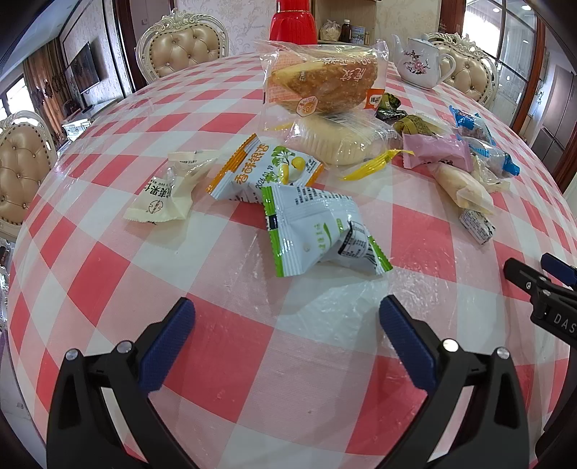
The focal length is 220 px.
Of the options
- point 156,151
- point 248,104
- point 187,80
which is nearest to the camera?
point 156,151

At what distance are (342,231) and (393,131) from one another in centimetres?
12.5

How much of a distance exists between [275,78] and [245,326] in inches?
6.60

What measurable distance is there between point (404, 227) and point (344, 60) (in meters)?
0.14

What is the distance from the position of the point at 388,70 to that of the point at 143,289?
2.637 feet

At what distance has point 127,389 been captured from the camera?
0.04 m

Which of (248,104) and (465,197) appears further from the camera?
(248,104)

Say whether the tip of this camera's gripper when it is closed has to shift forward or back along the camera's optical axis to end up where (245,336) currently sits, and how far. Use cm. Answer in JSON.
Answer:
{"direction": "back", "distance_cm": 2.3}

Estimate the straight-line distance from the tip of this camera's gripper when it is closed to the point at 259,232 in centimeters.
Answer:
4.5

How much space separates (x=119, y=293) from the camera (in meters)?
0.12

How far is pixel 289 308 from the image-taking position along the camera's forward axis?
11.6 cm

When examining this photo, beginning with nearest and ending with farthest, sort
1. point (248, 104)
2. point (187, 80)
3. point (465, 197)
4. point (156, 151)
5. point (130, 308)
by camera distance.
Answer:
point (130, 308), point (465, 197), point (156, 151), point (248, 104), point (187, 80)

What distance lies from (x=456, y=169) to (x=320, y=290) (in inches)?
7.03

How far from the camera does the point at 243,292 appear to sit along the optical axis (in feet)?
0.40

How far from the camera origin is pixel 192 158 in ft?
0.56

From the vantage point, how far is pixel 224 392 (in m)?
0.09

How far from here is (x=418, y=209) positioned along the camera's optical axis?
15.9 cm

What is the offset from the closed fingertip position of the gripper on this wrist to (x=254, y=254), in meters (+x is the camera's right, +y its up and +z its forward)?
(-0.020, 0.025, 0.006)

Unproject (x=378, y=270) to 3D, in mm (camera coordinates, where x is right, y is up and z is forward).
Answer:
(54, -19, 124)

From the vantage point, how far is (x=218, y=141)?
21.8cm

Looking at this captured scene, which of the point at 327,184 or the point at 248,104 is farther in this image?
the point at 248,104

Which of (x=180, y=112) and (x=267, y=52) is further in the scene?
(x=180, y=112)

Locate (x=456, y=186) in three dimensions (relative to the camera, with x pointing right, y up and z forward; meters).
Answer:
(0.150, 0.045, 0.152)

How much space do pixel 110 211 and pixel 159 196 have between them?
73 millimetres

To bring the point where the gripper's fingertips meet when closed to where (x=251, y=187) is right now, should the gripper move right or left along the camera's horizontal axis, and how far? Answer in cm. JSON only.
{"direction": "left", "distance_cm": 2.3}

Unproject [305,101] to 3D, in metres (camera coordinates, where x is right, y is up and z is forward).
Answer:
(0.014, 0.103, 0.146)

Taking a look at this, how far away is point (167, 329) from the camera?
79 millimetres
